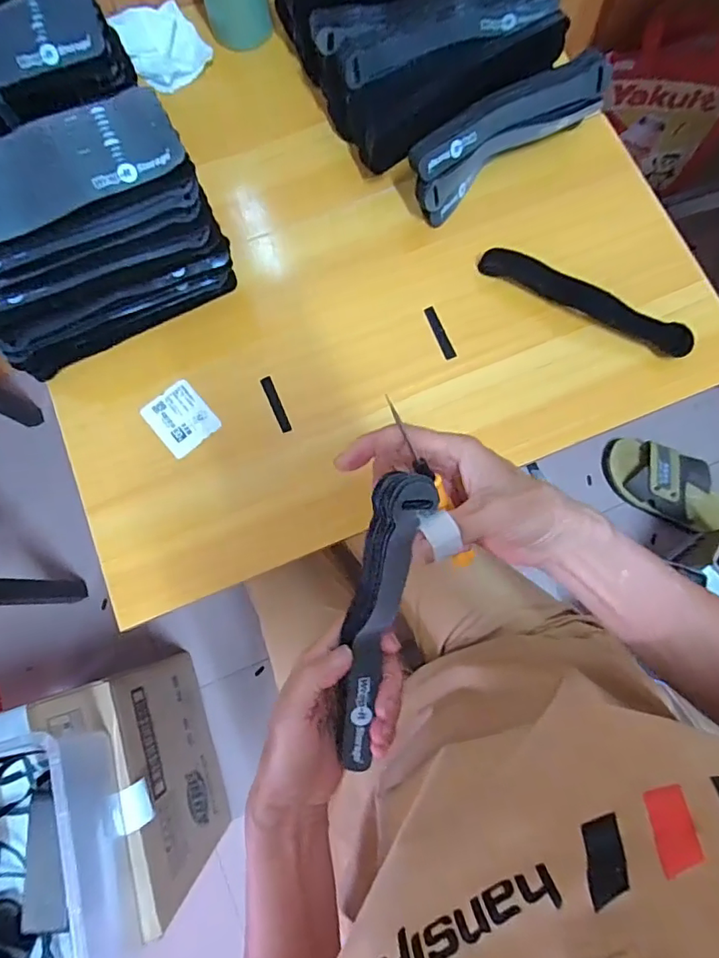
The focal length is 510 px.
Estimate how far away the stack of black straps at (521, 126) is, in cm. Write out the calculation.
Edges: (415, 194), (606, 57)
Physical span ≈ 21.4 cm
Span in pixels = √((606 - 415)² + (194 - 57)²) = 235 px
Distance = focal length · physical span / span in pixels = 510 · 21.4 / 235 = 46.4 cm
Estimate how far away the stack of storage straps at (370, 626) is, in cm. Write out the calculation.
Edges: (422, 461), (344, 767)
Physical span ≈ 18.4 cm
Span in pixels = √((422 - 344)² + (767 - 461)²) = 316 px
Distance = focal length · physical span / span in pixels = 510 · 18.4 / 316 = 29.7 cm
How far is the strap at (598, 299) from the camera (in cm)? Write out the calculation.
Edges: (481, 255), (692, 349)
Physical span ≈ 20.8 cm
Span in pixels = √((692 - 481)² + (349 - 255)²) = 231 px
Distance = focal length · physical span / span in pixels = 510 · 20.8 / 231 = 45.9 cm
